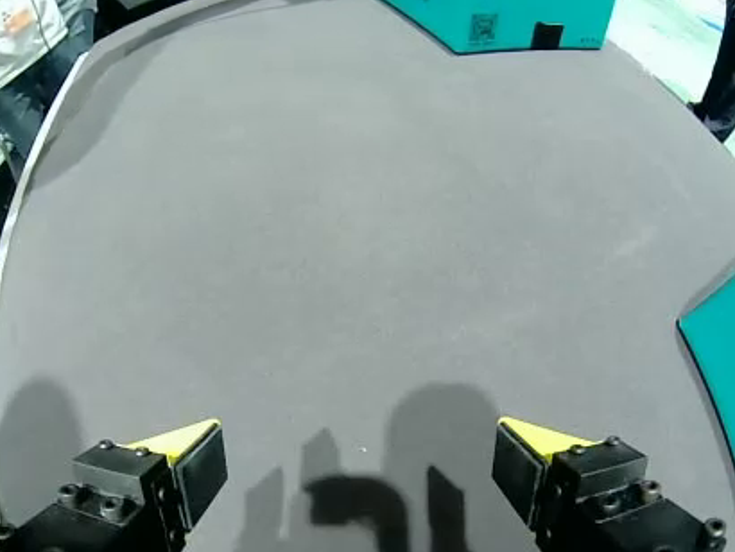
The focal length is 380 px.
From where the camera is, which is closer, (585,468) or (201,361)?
(585,468)

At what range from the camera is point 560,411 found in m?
0.21

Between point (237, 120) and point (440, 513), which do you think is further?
point (237, 120)

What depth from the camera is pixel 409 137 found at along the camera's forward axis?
34.0 cm

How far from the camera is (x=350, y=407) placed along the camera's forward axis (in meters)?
0.22

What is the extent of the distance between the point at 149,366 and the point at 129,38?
0.79m

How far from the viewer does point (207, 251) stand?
0.28 meters

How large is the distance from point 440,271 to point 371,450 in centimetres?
13.0

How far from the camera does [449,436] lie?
0.21 m

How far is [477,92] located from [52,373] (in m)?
0.51

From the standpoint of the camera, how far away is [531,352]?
232 millimetres

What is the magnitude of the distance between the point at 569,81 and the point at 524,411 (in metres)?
0.42

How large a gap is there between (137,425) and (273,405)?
104mm

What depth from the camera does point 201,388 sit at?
229 mm

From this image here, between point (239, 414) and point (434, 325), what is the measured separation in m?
0.14

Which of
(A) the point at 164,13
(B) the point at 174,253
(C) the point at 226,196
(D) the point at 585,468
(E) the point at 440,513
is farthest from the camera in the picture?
(A) the point at 164,13

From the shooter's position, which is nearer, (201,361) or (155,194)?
(201,361)

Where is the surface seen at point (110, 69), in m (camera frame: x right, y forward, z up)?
(-0.482, 0.519, 0.400)

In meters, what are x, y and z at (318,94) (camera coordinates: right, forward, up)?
(-0.053, 0.385, 0.202)

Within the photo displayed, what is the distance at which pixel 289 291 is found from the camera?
26.3cm

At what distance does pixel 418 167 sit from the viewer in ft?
1.04

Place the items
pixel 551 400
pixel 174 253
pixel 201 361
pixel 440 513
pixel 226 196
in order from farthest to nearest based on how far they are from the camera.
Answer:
pixel 226 196, pixel 174 253, pixel 201 361, pixel 551 400, pixel 440 513

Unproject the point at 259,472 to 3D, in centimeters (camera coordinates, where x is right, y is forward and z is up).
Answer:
(-6.5, 20.1, -11.8)
